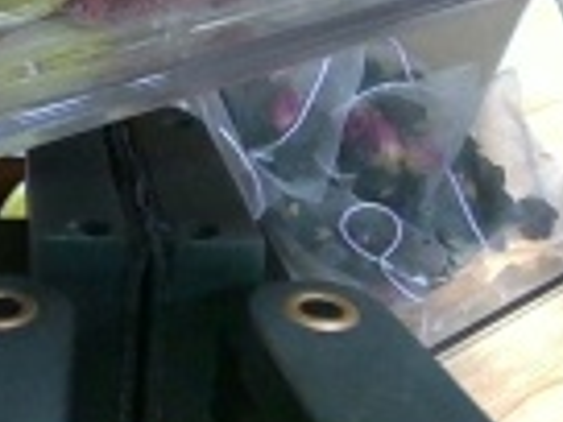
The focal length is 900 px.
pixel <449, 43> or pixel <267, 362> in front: pixel <267, 362>
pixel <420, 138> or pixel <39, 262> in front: pixel <39, 262>
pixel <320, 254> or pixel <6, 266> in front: pixel <6, 266>
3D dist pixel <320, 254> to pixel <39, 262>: 0.176 m
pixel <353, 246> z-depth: 0.267 m
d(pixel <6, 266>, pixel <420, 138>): 0.199 m
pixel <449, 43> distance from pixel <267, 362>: 0.232 m
